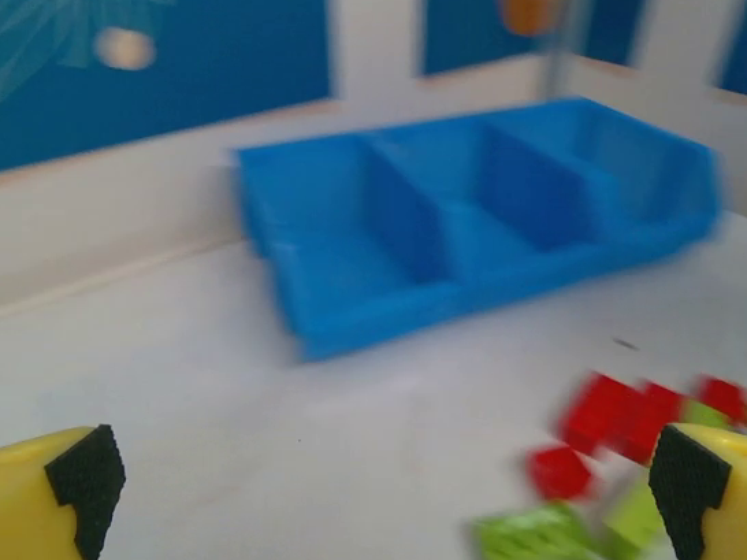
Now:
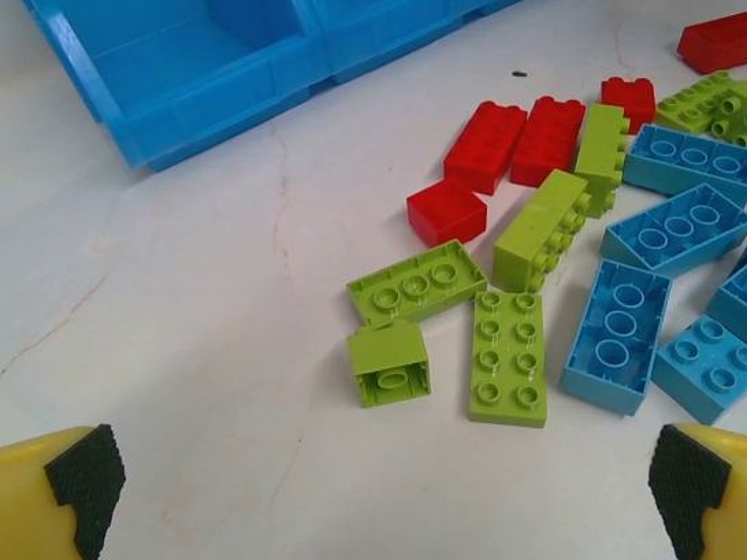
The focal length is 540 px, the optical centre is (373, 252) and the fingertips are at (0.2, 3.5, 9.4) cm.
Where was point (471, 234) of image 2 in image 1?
[581, 499]
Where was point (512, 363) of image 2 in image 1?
out of view
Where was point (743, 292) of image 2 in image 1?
out of view
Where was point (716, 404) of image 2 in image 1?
out of view
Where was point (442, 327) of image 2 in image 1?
out of view
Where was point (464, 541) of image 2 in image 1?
out of view
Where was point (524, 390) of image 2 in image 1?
out of view
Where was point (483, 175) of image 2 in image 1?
[594, 443]
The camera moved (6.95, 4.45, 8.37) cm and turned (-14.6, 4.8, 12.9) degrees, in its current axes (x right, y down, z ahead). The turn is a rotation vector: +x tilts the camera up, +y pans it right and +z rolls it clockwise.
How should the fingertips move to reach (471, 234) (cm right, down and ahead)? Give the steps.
Match in image 1: (581, 499)
Lens distortion: small
Without the rotation = (581, 499) rotated by (14.6, -4.8, -12.9) degrees = (549, 302)
Disparity in x = 549 - 471 = 78 px
Pixels from centre = 549 - 373 = 176 px
Depth = (focal length * move right - pixels from centre * move ahead) / disparity = (540 * 6.95 - 176 * 8.37) / 78 = (3753 - 1473.12) / 78 = 2279.88 / 78 = 29.2 cm
Right of the camera = (x - centre x) * depth / focal length = (471 - 373) * 29.2 / 540 = 5.3 cm
Down from the camera = (y - centre y) * depth / focal length = (234 - 252) * 29.2 / 540 = -1.0 cm
Offset = (right, down, depth) - fingertips = (5.3, -1.0, 29.2) - (0.2, 3.5, 9.4) = (5.1, -4.5, 19.8) cm
Is that point where the fingertips would close? no
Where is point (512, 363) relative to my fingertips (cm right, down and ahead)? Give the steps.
Match in image 1: out of view, so can't triangulate
Depth: about 23.5 cm
Right of the camera = (x - centre x) * depth / focal length = (512 - 373) * 23.5 / 540 = 6.0 cm
Down from the camera = (y - centre y) * depth / focal length = (363 - 252) * 23.5 / 540 = 4.8 cm
Offset = (right, down, depth) - fingertips = (6.0, 4.8, 23.5) - (0.2, 3.5, 9.4) = (5.8, 1.3, 14.1) cm
Is that point where the fingertips would close? no
